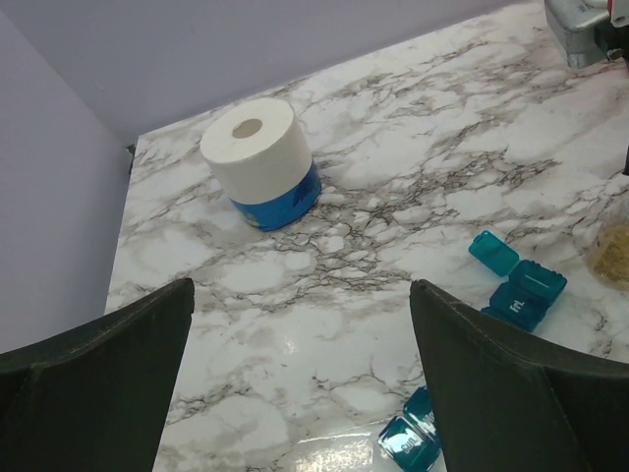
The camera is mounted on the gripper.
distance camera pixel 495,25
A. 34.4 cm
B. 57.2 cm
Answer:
B
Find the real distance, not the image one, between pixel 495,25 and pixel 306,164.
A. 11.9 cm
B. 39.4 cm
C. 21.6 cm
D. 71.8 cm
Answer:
B
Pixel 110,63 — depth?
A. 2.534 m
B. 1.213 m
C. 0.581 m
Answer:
C
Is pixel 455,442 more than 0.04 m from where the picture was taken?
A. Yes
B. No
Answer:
A
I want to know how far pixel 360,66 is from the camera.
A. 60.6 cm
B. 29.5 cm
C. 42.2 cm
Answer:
A
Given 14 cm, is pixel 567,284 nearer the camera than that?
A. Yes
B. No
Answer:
B
